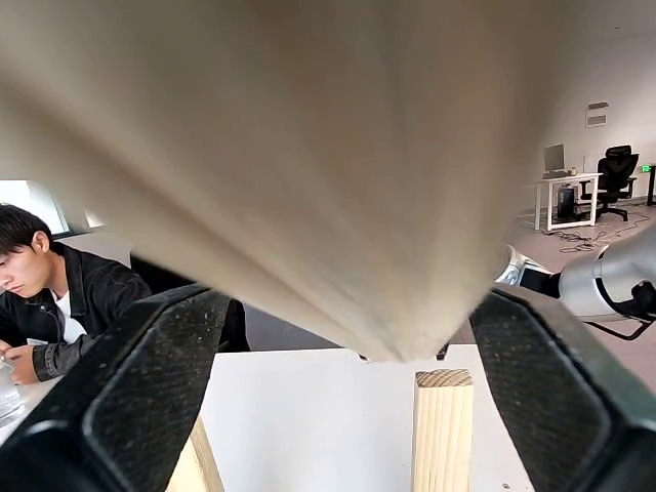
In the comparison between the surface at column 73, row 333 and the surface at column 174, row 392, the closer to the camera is the surface at column 174, row 392.
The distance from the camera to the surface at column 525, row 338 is 66 millimetres.
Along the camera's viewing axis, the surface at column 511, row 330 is 71 millimetres out.
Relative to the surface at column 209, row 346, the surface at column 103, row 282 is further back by 800 millimetres.
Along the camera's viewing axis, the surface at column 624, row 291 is 284 millimetres out.
